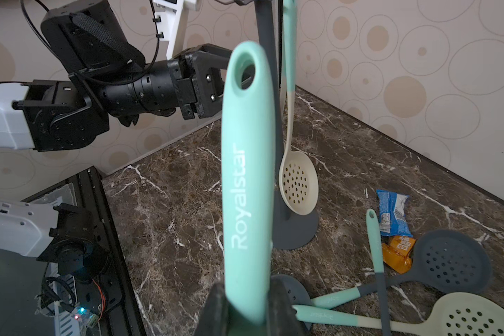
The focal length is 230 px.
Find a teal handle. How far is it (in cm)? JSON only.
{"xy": [247, 126], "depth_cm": 8.1}
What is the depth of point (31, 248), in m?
0.360
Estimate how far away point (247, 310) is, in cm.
8.8
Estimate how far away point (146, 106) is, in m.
0.302
